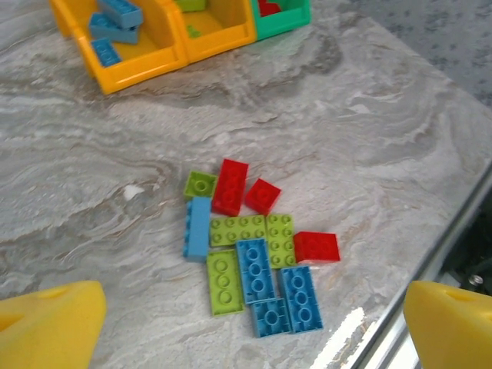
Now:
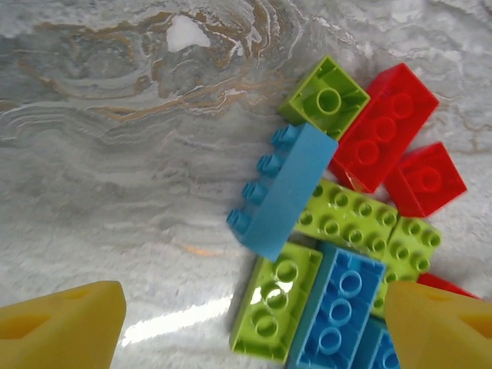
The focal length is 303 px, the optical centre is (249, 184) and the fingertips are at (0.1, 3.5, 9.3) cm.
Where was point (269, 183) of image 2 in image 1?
[190, 227]
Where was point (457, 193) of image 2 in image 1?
[277, 194]
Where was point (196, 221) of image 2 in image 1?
[170, 265]
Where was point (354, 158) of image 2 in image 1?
[225, 202]
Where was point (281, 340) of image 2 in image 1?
[239, 302]
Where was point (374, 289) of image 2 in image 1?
[265, 251]
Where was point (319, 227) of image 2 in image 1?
[227, 239]
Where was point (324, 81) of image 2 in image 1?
[195, 179]
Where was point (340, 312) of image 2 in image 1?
[256, 270]
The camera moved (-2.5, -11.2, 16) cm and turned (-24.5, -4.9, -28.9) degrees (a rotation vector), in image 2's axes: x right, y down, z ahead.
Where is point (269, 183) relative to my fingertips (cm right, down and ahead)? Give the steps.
Match in image 1: (190, 227)
Lens distortion: small
Without the rotation = (190, 227) rotated by (24.5, 4.9, 28.9) degrees = (233, 71)
Shift in y = 71 − 183 = -112 px
Pixels from centre = 71 − 184 = -113 px
Depth = (focal length × move down − pixels from centre × move ahead) ÷ shift = (303 × (-11.2) − (-113) × 16) ÷ (-112) = (-3393.6 − (-1808)) ÷ (-112) = -1585.6 ÷ (-112) = 14.2 cm
Right of the camera = (x − centre x) × depth ÷ focal length = (269 − 249) × 14.2 ÷ 303 = 0.9 cm
Down from the camera = (y − centre y) × depth ÷ focal length = (183 − 184) × 14.2 ÷ 303 = 0.0 cm
From the fingertips = (right, down, depth) − fingertips = (0.9, 0.0, 14.2) − (0.1, 3.5, 9.3) = (0.8, -3.5, 4.9) cm
Between the fingers? no
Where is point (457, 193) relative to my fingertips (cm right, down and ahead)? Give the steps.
Match in image 1: (277, 194)
Lens distortion: small
Without the rotation = (277, 194) rotated by (24.5, 4.9, 28.9) degrees = (331, 84)
Shift in x = 331 − 457 = -126 px
Pixels from centre = 331 − 249 = 82 px
Depth = (focal length × move right − pixels from centre × move ahead) ÷ shift = (303 × (-2.5) − 82 × 16) ÷ (-126) = (-757.5 − 1312) ÷ (-126) = -2069.5 ÷ (-126) = 16.4 cm
Right of the camera = (x − centre x) × depth ÷ focal length = (457 − 249) × 16.4 ÷ 303 = 11.3 cm
Down from the camera = (y − centre y) × depth ÷ focal length = (193 − 184) × 16.4 ÷ 303 = 0.5 cm
From the fingertips = (right, down, depth) − fingertips = (11.3, 0.5, 16.4) − (0.1, 3.5, 9.3) = (11.2, -3.0, 7.1) cm
Between the fingers? no
